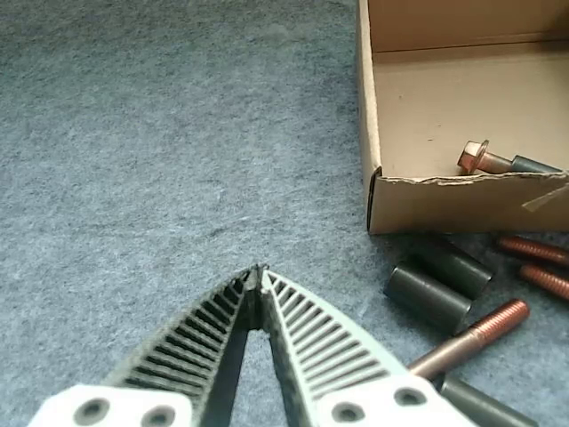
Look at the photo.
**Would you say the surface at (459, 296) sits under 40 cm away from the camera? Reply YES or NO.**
YES

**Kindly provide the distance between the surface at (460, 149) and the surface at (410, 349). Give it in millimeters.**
About 117 mm

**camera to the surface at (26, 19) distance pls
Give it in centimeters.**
About 39.2 cm

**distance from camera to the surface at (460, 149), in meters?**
About 0.227 m

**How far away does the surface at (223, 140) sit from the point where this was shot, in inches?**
About 10.2 in

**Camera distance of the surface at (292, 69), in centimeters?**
About 29.1 cm

